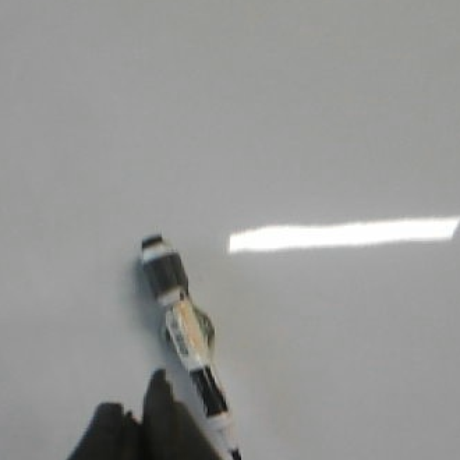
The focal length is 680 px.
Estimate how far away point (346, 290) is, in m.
0.396
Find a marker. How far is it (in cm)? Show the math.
Pixel: (188, 326)
Opposite edges: (147, 239), (232, 423)
Size in the image = √((232 − 147)² + (423 − 239)²) = 203 px
Actual size ≈ 11.2 cm
Depth = focal length × actual size / size in the image = 680 × 11.2 / 203 = 37.5 cm
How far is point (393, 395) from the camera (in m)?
0.396
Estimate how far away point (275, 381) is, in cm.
40.0
